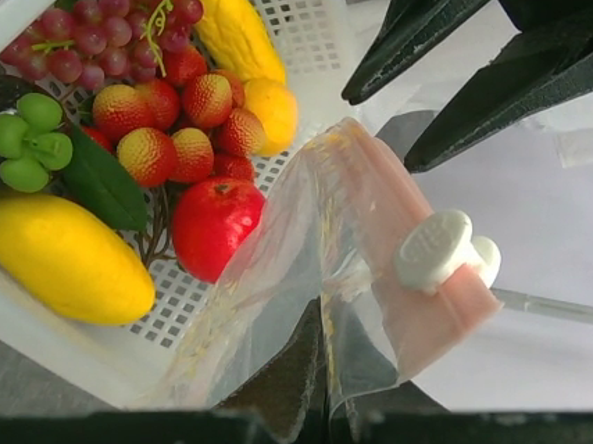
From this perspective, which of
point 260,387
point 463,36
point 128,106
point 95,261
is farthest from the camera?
point 463,36

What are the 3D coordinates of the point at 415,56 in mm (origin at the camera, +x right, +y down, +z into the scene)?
(36, -50, 165)

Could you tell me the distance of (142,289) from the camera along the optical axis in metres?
0.371

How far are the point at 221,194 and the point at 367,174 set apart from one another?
0.273 m

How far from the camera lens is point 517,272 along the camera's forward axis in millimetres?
799

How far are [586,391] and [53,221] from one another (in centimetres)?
66.0

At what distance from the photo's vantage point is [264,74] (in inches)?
18.61

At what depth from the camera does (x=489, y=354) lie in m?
0.740

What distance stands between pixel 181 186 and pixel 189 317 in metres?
0.099

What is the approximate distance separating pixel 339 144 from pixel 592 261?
75.1 centimetres

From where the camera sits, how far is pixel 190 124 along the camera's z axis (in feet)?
1.343

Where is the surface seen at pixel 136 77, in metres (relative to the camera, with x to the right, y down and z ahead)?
(-0.109, -0.100, 0.387)

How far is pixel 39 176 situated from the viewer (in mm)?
300

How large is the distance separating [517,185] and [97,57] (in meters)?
0.731

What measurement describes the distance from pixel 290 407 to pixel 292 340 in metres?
0.034

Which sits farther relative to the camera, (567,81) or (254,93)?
(254,93)

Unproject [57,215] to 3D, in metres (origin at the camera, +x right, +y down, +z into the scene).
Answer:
(-0.139, -0.003, 0.326)

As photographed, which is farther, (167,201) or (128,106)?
(167,201)

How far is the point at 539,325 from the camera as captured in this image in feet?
2.421

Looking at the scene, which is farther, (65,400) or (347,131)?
(65,400)

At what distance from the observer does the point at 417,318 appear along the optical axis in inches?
3.29

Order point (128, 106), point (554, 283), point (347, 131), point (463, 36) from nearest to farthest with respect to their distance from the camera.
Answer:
point (347, 131), point (128, 106), point (463, 36), point (554, 283)

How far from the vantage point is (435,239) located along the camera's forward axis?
8.4cm
